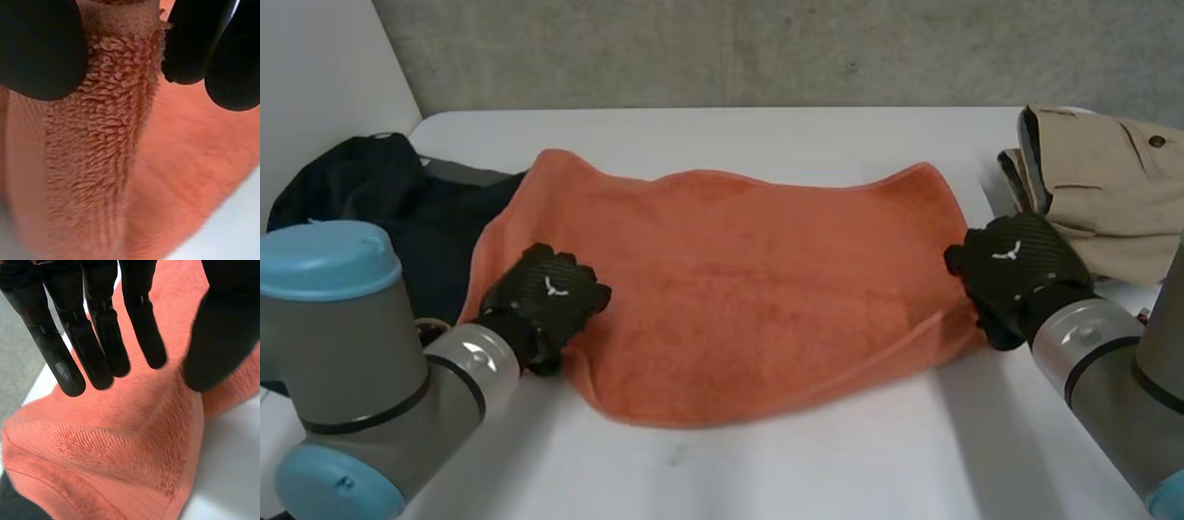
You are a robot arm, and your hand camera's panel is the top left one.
Question: The spot at (x=155, y=258) vs the spot at (x=233, y=221): is the first one farther from the camera? (Y/N)
Answer: N.

Question: Along the viewing direction, how far away is the spot at (x=188, y=152)?
Answer: Roughly 320 millimetres from the viewpoint.

Question: What's the camera depth reading for the spot at (x=188, y=220)?
Answer: I'd say 286 millimetres.

Question: For this image, determine the depth of the spot at (x=228, y=125).
Answer: Roughly 363 millimetres.

Question: Which one is deeper in the image, the spot at (x=12, y=224) or the spot at (x=243, y=62)?
Answer: The spot at (x=12, y=224) sits farther back.

Question: Distance, the spot at (x=12, y=224) to the spot at (x=188, y=220)?
Answer: Around 110 millimetres.

